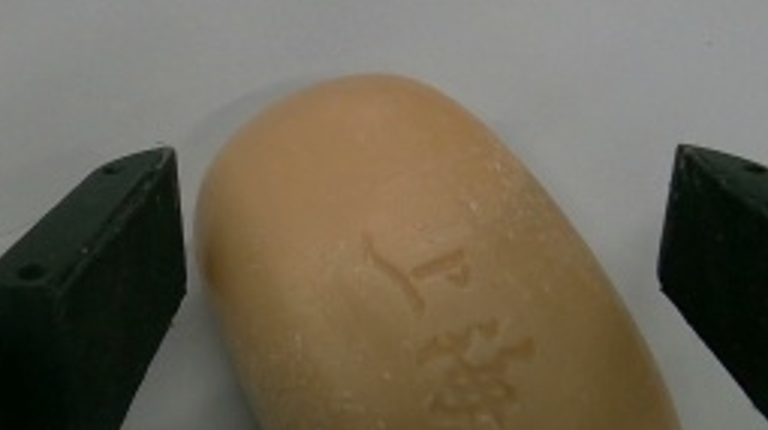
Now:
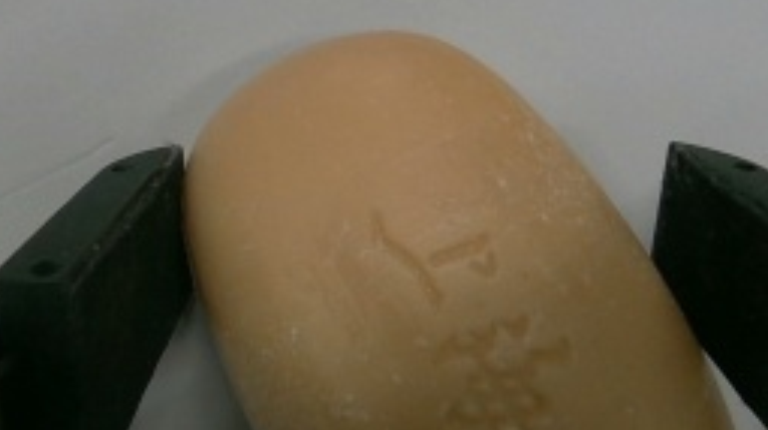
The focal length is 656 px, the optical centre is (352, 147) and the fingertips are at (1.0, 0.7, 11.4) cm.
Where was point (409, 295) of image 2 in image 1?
[396, 304]
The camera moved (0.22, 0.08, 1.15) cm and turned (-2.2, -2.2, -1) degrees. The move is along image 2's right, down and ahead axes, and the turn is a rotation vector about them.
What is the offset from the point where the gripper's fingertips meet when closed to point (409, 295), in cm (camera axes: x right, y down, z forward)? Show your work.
In image 1: (396, 304)
Lens distortion: small
With the camera's turn undone = (396, 304) rotated by (2.2, 2.2, 1) degrees = (418, 279)
Shift in y = 279 - 295 = -16 px
Pixels from centre = 279 - 147 = 132 px
Depth = (focal length × move down - pixels from centre × move ahead) / shift = (656 × 0.08 - 132 × 1.15) / (-16) = (52.48 - 151.8) / (-16) = -99.32 / (-16) = 6.2 cm
Right of the camera = (x - centre x) × depth / focal length = (409 - 352) × 6.2 / 656 = 0.5 cm
Down from the camera = (y - centre y) × depth / focal length = (295 - 147) × 6.2 / 656 = 1.4 cm
From the fingertips = (right, down, depth) - fingertips = (0.5, 1.4, 6.2) - (1.0, 0.7, 11.4) = (-0.5, 0.7, -5.2) cm
Is that point where the fingertips would close? no
